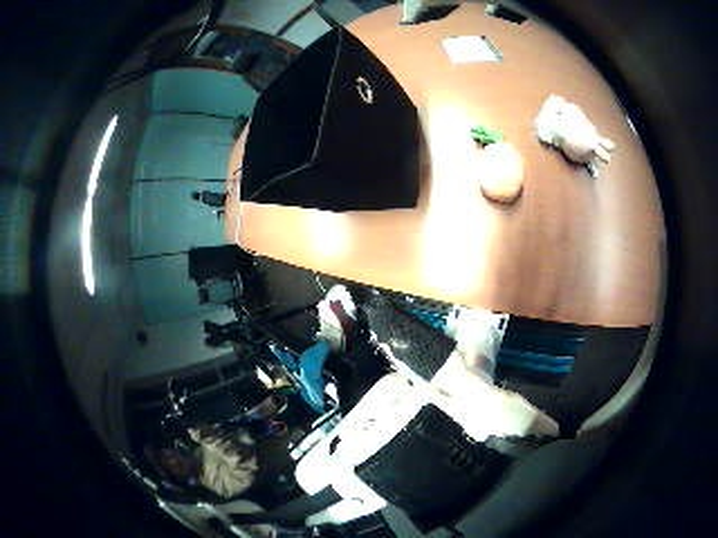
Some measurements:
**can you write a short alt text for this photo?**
a fisheye view of a wooden table with a black box, a round peach-coloured object and a white toy-like object, beside a cluttered room.

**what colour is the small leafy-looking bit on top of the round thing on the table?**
green

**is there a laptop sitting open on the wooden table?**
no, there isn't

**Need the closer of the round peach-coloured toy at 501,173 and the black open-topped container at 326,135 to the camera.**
the black open-topped container

